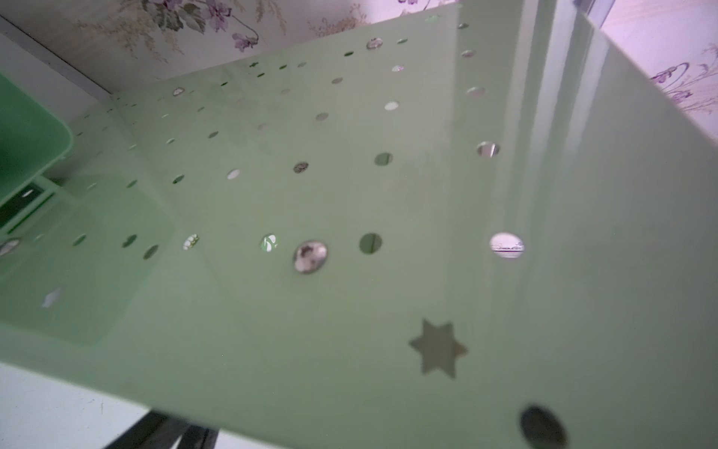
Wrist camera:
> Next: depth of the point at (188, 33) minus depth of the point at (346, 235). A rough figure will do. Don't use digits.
sixteen centimetres
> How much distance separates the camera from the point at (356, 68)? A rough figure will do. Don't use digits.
thirteen centimetres
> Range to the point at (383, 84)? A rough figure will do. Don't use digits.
eleven centimetres
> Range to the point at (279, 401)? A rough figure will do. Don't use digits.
five centimetres
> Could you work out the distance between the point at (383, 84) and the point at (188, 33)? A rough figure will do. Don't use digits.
twenty-two centimetres
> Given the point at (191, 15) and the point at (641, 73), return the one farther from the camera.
the point at (191, 15)
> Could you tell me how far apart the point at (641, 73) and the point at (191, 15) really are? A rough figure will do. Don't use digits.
twenty-nine centimetres
